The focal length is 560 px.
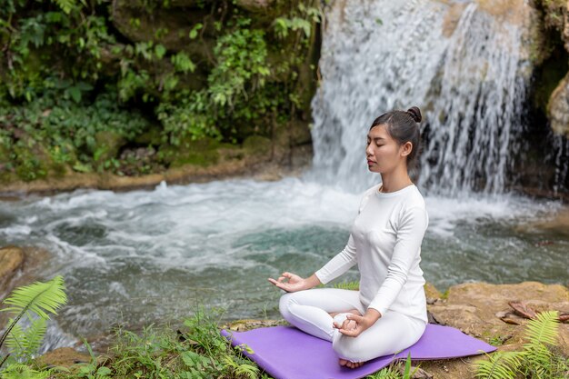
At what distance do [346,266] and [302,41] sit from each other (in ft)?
22.6

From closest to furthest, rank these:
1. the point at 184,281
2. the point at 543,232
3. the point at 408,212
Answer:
the point at 408,212
the point at 184,281
the point at 543,232

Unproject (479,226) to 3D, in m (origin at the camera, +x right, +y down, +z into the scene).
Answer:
(2.70, 0.52, 7.72)

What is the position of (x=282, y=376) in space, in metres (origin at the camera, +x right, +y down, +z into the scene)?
(-0.01, 0.97, 2.88)

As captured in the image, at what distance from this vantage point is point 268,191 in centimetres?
913

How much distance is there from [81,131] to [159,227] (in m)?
3.09

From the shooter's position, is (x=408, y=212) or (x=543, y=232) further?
(x=543, y=232)

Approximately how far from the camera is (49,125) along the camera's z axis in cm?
928

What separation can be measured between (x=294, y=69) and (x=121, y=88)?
9.86 feet

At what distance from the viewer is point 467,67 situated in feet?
29.3

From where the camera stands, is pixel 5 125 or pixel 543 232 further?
pixel 5 125

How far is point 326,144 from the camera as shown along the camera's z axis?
1017cm

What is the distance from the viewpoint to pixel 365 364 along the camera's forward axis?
2963mm

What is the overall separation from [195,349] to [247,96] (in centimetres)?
687

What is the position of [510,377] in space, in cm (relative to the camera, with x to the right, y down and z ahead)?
(118, 99, 292)

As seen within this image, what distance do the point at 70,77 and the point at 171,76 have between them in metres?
1.76

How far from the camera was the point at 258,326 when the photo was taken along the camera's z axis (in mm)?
3760

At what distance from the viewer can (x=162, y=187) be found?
29.9 feet

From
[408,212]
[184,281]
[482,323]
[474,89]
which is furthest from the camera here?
[474,89]

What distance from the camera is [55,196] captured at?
858 cm

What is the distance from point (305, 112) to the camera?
33.4 feet

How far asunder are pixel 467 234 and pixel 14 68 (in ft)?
24.9

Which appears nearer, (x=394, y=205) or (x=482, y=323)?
(x=394, y=205)
